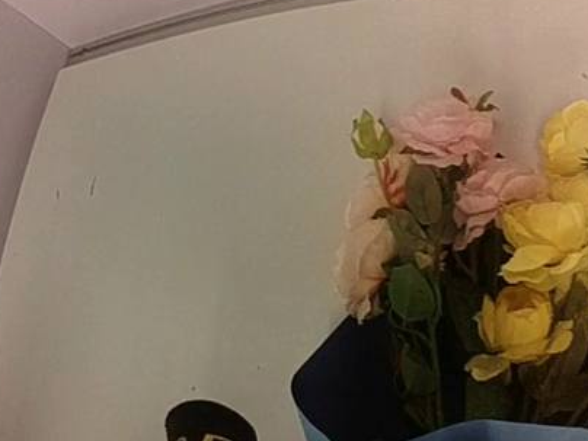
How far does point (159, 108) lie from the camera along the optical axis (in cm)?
51.8

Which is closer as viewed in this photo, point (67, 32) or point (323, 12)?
point (323, 12)

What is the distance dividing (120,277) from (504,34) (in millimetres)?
413

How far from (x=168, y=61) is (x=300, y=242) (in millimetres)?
286

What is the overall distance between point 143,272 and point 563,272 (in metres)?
0.356

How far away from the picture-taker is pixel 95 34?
0.649m

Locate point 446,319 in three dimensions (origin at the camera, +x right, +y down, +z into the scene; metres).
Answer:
(0.091, 0.057, 0.285)

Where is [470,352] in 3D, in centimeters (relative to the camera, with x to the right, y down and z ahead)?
(10.5, 7.6, 27.7)

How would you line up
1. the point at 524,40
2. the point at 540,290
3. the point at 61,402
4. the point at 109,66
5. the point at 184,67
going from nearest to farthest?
the point at 540,290 → the point at 524,40 → the point at 61,402 → the point at 184,67 → the point at 109,66

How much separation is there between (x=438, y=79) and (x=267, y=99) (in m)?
0.158

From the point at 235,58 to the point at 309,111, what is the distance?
0.387ft

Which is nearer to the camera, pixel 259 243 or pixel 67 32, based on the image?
pixel 259 243

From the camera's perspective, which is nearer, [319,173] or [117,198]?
[319,173]

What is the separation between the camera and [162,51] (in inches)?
21.68

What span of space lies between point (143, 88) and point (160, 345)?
0.296m

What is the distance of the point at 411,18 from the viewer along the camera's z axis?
16.50 inches

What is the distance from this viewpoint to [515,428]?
0.224m

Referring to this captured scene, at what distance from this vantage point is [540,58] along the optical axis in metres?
0.356

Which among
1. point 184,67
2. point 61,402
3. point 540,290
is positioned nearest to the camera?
point 540,290

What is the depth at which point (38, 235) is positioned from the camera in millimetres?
543

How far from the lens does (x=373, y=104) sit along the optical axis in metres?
0.407

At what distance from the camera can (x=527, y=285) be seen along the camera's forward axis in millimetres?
267

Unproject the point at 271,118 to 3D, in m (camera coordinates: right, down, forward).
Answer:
(-0.020, -0.092, 0.447)
